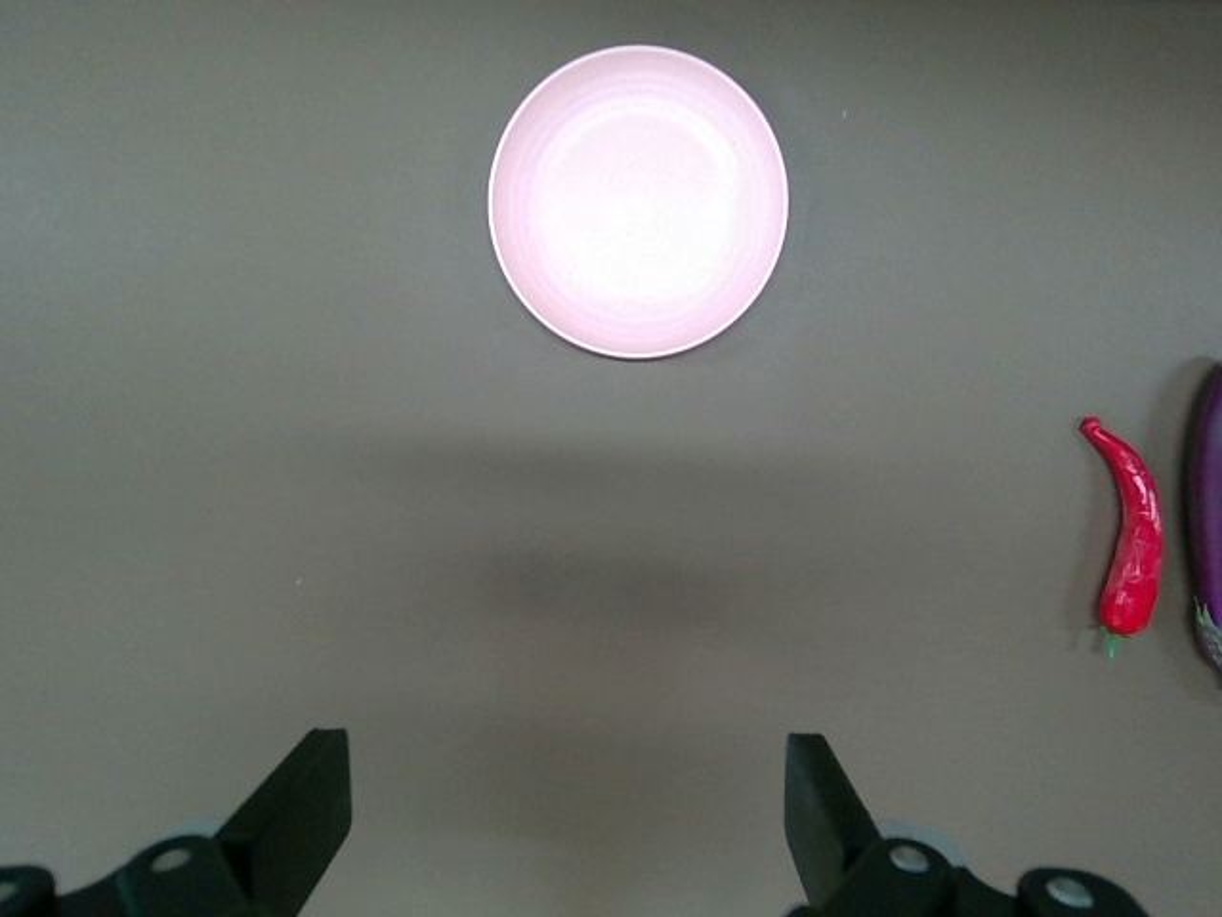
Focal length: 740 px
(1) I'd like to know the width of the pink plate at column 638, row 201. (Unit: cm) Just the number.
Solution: 20.0
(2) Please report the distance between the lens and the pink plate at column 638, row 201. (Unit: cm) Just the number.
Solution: 50.1
